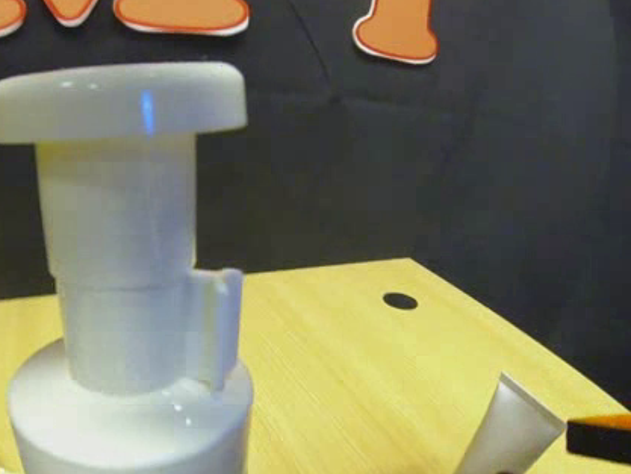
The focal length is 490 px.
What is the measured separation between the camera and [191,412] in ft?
0.255

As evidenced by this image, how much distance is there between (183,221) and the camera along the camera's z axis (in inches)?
2.93

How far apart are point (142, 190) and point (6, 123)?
24 millimetres

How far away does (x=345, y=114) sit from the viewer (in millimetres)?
674

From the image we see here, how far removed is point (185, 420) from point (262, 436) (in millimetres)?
411

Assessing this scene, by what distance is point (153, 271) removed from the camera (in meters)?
0.072

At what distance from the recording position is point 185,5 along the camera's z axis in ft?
1.597

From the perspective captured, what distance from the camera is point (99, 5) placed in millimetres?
450

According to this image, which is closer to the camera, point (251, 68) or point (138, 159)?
point (138, 159)

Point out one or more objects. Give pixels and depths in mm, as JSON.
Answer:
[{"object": "white tube", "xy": [489, 462], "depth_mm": 290}, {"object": "white pump bottle", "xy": [132, 462], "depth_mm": 68}, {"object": "wooden counter", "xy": [347, 356], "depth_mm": 609}]

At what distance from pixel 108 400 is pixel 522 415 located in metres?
0.286

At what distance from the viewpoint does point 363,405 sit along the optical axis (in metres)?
0.521

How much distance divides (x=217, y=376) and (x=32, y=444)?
37 millimetres

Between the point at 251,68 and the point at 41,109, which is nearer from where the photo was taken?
the point at 41,109

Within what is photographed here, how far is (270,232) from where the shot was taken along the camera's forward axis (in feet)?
2.423

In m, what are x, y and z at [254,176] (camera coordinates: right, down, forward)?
(-0.080, -0.094, 0.660)

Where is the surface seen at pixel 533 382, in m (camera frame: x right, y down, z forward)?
(0.332, 0.212, 0.627)

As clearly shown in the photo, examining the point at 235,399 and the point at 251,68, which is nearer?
the point at 235,399
